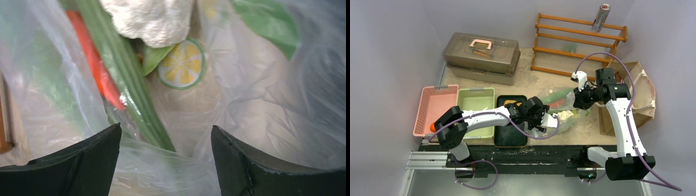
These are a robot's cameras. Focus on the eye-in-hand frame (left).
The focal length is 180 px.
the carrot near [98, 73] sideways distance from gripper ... 3.3 in left.
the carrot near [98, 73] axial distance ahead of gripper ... 3.1 in.
